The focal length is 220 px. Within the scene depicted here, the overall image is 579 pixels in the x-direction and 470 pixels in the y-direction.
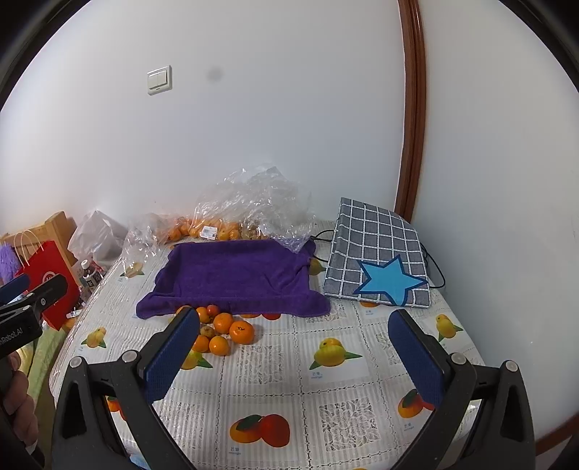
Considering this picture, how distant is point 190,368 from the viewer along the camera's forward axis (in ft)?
0.989

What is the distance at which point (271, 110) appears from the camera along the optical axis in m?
0.571

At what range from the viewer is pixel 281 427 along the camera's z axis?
23.2 centimetres

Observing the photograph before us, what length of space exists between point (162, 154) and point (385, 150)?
2.434ft

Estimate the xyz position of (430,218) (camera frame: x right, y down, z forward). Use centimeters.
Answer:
(42.8, -8.7, 60.4)

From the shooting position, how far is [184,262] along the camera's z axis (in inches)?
20.89

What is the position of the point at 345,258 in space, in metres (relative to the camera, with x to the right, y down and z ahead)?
(0.122, 0.031, 0.523)

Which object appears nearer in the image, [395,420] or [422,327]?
[395,420]

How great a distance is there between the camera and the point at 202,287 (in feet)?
1.527

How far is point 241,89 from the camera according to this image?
52.4cm

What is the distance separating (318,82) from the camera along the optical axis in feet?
1.739

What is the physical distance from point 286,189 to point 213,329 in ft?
1.324

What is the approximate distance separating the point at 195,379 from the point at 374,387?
281 mm

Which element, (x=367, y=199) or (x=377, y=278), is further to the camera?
(x=367, y=199)

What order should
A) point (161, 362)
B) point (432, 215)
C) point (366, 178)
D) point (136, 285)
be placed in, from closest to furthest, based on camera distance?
1. point (161, 362)
2. point (136, 285)
3. point (432, 215)
4. point (366, 178)

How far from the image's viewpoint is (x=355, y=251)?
536 millimetres

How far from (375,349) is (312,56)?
2.486 ft
